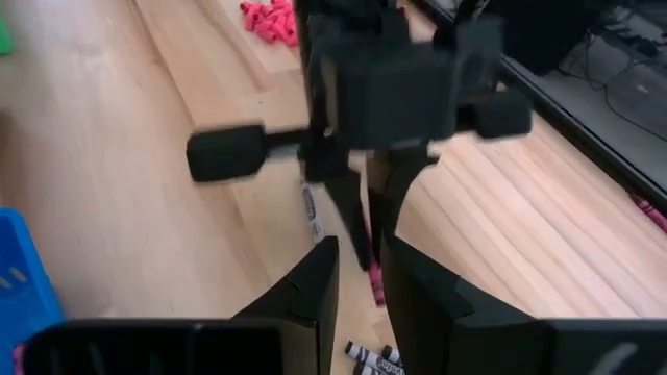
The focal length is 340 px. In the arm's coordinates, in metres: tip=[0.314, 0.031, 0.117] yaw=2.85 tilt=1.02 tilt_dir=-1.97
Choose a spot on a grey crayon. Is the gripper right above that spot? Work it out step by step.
Grey crayon: pixel (357, 352)
Spot straight below the gripper: (312, 344)
Error right in the image ≈ 0.028 m
Error up in the image ≈ -0.005 m
Image right, in the arm's axes = (cos(yaw), sin(yaw)) = (cos(2.85), sin(2.85)) = (-0.958, 0.287)
Image up, in the arm's axes = (-sin(yaw), cos(yaw)) = (-0.287, -0.958)
Move = error right × image right + error up × image up = 0.028 × (-0.958, 0.287) + (-0.005) × (-0.287, -0.958) = (-0.025, 0.013) m
Goal = tip + move = (0.314, 0.031) + (-0.025, 0.013) = (0.289, 0.044) m
Distance to move = √((-0.025)² + 0.013²) = 0.028 m
Lined up (within 0.02 m)? 0.028 ≥ 0.02, so no
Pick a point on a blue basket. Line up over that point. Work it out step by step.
Blue basket: pixel (31, 311)
Spot straight below the gripper: (312, 344)
Error right in the image ≈ -0.164 m
Error up in the image ≈ 0.009 m
Image right, in the arm's axes = (cos(yaw), sin(yaw)) = (cos(2.85), sin(2.85)) = (-0.958, 0.287)
Image up, in the arm's axes = (-sin(yaw), cos(yaw)) = (-0.287, -0.958)
Move = error right × image right + error up × image up = -0.164 × (-0.958, 0.287) + 0.009 × (-0.287, -0.958) = (0.155, -0.056) m
Goal = tip + move = (0.314, 0.031) + (0.155, -0.056) = (0.469, -0.025) m
Distance to move = √(0.155² + (-0.056)²) = 0.165 m
Already lined up (within 0.02 m)? 0.165 ≥ 0.02, so no
